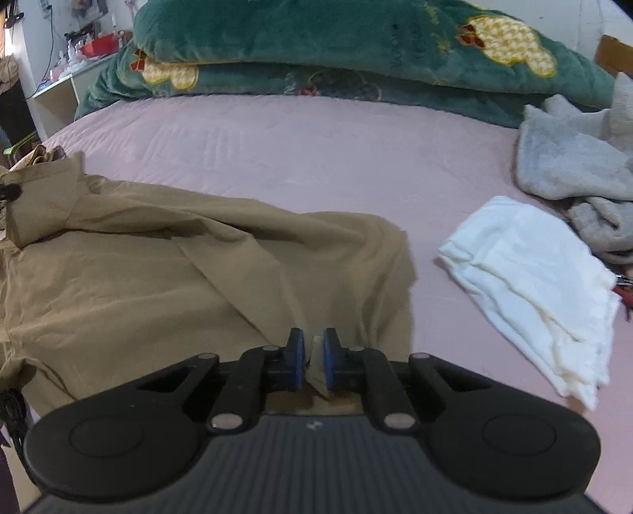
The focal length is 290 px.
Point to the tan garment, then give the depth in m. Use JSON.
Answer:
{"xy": [166, 277], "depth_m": 0.210}

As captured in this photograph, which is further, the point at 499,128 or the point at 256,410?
the point at 499,128

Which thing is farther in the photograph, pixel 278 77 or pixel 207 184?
pixel 278 77

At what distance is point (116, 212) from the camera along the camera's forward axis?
9.21 inches

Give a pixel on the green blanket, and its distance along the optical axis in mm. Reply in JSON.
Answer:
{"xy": [356, 44], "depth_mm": 474}

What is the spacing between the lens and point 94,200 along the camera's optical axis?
0.789ft

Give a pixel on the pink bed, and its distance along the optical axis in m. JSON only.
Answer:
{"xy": [297, 150], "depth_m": 0.408}

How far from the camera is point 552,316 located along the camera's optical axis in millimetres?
197

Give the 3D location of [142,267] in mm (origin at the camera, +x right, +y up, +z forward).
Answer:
(-144, -1, 218)

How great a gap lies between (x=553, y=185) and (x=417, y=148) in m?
0.232

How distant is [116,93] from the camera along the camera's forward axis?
659mm

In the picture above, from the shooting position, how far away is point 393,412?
59mm

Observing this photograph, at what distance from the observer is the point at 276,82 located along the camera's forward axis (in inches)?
22.35

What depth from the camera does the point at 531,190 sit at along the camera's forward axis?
13.98 inches

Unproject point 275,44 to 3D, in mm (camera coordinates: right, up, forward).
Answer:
(-83, 465, 486)

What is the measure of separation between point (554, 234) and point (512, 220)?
0.060 meters

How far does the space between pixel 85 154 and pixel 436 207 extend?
689mm

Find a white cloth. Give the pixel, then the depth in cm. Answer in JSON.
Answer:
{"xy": [526, 301], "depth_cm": 21.3}

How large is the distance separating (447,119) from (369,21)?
0.899ft

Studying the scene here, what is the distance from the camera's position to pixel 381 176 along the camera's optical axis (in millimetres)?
366

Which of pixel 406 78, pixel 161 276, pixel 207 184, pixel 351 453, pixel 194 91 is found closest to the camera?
pixel 351 453
